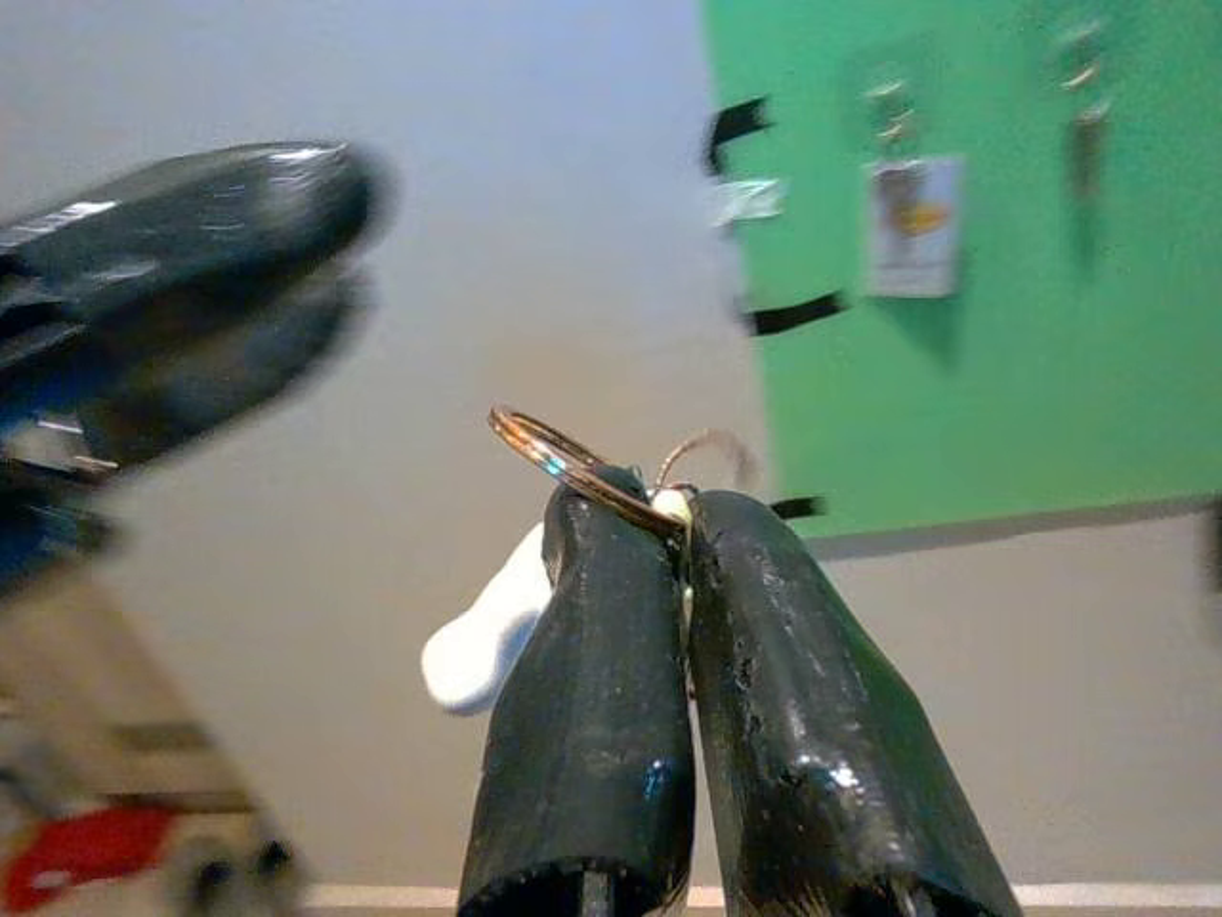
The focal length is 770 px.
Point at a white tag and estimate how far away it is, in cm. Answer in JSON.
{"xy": [913, 199], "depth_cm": 44.8}
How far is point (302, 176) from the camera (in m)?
0.12
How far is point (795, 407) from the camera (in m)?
0.53
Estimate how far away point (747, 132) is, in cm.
45.6
